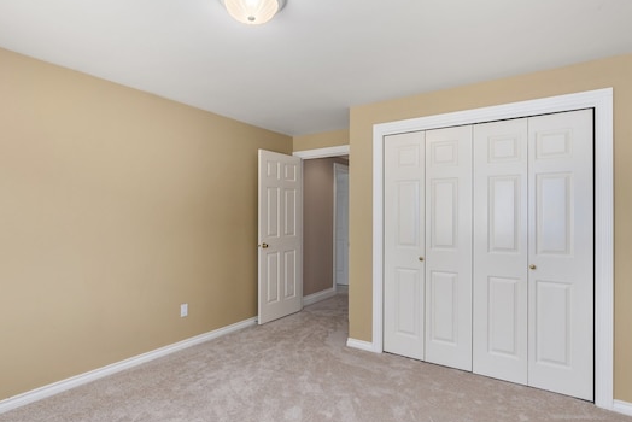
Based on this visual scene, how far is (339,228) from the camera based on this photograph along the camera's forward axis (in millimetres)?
6369

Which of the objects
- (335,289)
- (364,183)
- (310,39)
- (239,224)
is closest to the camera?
(310,39)

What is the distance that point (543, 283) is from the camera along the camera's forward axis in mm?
2633

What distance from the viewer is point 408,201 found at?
10.5 ft

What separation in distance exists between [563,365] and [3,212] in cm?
395

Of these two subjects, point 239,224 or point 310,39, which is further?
point 239,224

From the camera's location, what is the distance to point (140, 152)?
304cm

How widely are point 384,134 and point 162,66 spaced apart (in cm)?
195

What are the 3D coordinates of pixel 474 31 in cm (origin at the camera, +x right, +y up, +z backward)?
(92, 105, -211)

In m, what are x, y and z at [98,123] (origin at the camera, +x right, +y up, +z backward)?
(-1.73, 0.69, -2.74)

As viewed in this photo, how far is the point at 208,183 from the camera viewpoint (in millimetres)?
3664

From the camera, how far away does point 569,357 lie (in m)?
2.53

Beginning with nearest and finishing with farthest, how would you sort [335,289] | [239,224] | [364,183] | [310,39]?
[310,39] < [364,183] < [239,224] < [335,289]

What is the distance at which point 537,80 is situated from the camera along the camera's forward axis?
268 cm

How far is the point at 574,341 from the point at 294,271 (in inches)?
116

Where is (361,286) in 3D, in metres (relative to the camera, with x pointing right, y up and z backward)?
(0.43, -0.73, -3.42)

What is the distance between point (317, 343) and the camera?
11.6 ft

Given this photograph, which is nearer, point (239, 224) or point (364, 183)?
point (364, 183)

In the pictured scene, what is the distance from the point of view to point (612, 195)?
7.84 feet

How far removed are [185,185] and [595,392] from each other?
3.63m

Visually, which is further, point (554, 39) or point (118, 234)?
point (118, 234)

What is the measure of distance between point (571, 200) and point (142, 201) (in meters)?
3.35

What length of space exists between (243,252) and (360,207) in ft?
4.99
